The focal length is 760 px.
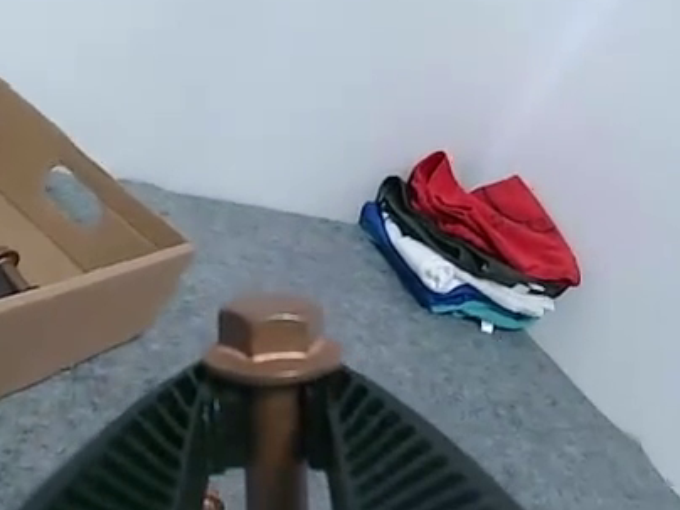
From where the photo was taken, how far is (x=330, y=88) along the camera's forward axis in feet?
2.19

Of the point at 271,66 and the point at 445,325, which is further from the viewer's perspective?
the point at 445,325

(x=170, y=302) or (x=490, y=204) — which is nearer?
(x=170, y=302)

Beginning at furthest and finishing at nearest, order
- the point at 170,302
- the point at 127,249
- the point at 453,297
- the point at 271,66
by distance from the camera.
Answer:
the point at 453,297 > the point at 271,66 > the point at 170,302 > the point at 127,249

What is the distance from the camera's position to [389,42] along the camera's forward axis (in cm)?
67.5

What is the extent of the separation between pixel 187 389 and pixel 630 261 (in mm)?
690

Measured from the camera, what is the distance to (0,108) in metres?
0.48

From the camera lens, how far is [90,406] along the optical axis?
38.9 centimetres

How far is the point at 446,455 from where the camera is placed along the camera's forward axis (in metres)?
0.10

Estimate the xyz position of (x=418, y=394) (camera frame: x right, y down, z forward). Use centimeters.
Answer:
(5.9, 10.6, 58.0)

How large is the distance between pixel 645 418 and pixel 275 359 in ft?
2.23

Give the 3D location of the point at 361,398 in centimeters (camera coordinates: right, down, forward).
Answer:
(0.3, 2.2, 11.5)

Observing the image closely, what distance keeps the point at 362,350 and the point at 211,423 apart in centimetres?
47.7

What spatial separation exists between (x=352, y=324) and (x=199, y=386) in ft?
1.64

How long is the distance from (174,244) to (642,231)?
48.1 cm

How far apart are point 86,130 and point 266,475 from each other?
0.50 metres

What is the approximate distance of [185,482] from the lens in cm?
10.1

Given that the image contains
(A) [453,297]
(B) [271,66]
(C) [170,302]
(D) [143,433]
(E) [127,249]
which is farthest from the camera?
(A) [453,297]

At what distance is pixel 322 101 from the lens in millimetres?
674

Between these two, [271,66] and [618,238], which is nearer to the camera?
[271,66]

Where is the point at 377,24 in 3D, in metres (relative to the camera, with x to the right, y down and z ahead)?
(0.033, -0.199, 0.654)

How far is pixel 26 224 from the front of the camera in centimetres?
48.0

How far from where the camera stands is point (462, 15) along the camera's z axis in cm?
70.1
